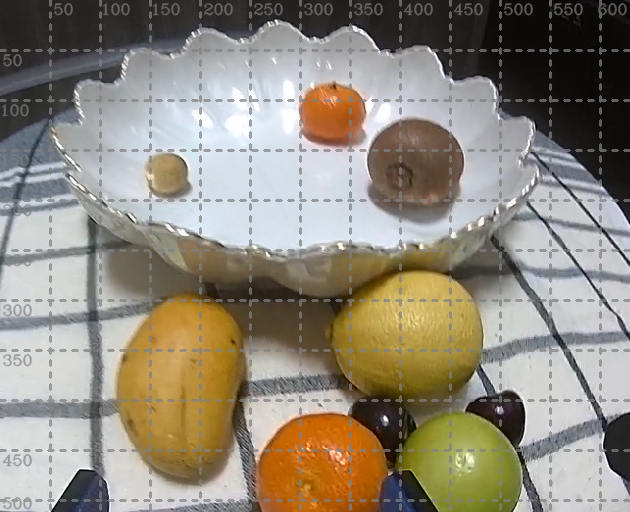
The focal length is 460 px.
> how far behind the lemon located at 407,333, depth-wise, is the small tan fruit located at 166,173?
Roughly 9.9 cm.
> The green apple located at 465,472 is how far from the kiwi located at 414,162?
My estimate is 17.0 cm.
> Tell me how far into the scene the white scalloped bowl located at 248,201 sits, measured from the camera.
27.6 cm.
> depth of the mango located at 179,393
It's roughly 15.4 cm from the lens.
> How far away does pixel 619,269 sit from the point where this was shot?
The depth is 28.3 cm.
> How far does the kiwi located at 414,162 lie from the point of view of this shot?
That's 25.0 cm.
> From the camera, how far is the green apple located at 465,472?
Depth: 12.8 cm.
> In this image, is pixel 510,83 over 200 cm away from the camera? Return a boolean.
false
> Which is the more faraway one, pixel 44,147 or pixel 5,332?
I'd go with pixel 44,147.
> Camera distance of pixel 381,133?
Depth: 26.3 cm.
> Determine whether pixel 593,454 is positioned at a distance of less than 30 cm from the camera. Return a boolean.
true
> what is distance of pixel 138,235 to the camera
About 19.4 cm.
